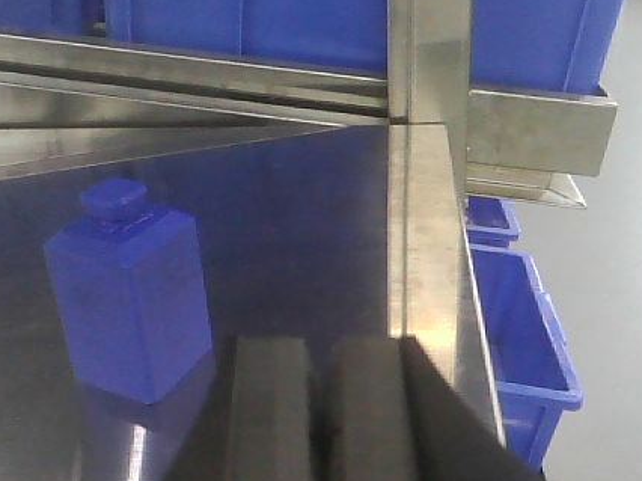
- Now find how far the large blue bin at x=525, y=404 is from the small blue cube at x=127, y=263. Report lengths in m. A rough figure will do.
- It's about 0.80m.
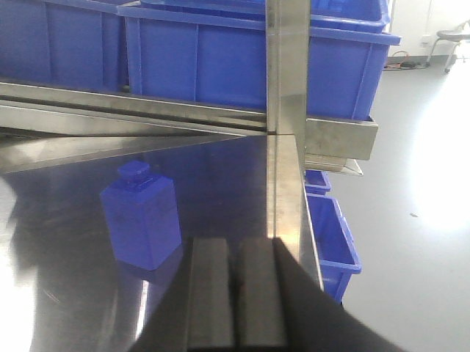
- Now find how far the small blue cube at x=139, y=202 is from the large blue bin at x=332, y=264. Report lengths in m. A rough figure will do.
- It's about 0.78m.
